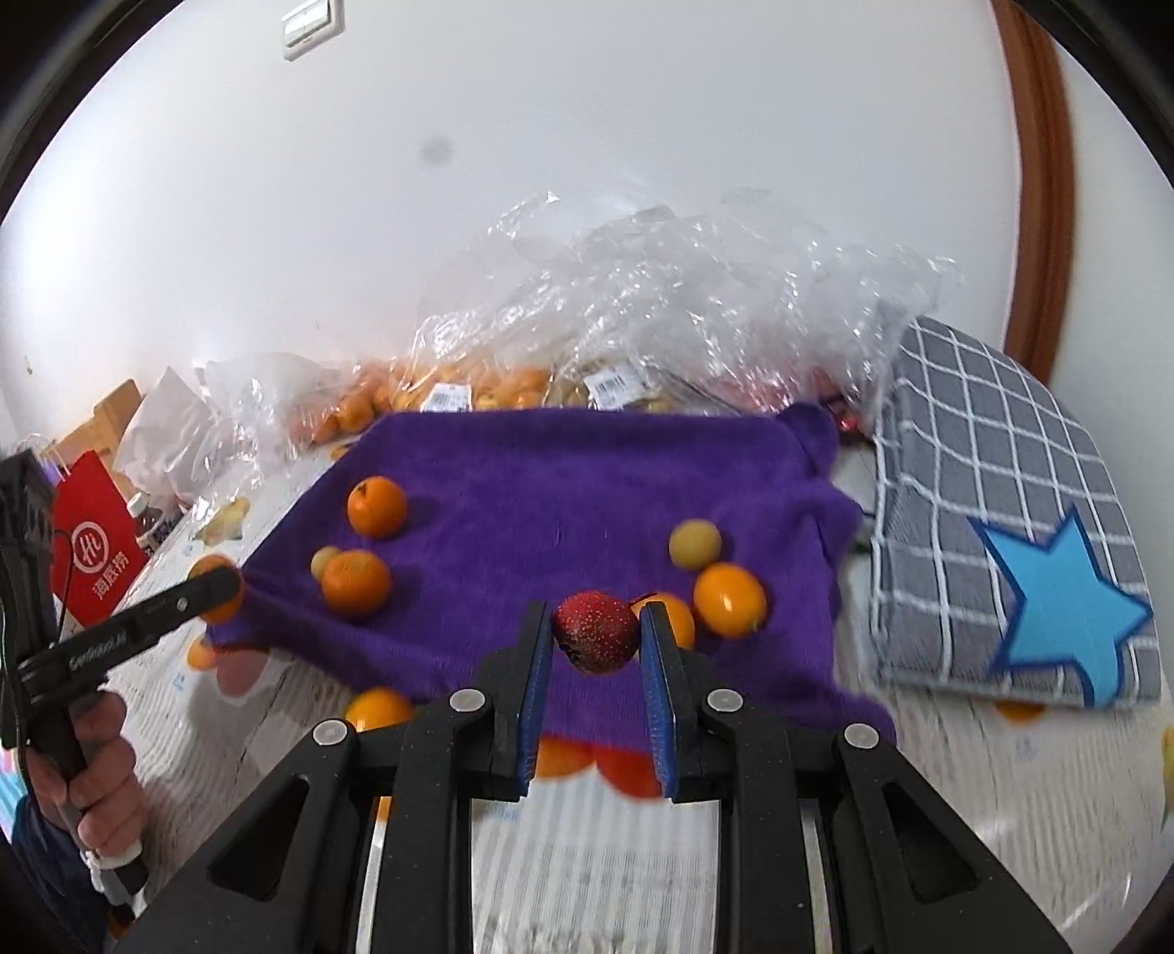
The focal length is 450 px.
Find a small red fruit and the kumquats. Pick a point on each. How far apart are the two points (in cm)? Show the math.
Small red fruit: at (595, 632), depth ≈ 11.6 cm
Kumquats: at (731, 599), depth ≈ 19.1 cm
Difference in the image plane ≈ 6.1 cm
Depth difference = 19.1 − 11.6 = 7.5 cm
Total distance = √(difference in the image plane² + depth difference²) = √(6.1² + 7.5²) = 9.7 cm
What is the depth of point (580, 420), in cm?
32.5
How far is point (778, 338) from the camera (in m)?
0.300
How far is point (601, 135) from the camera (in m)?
0.325
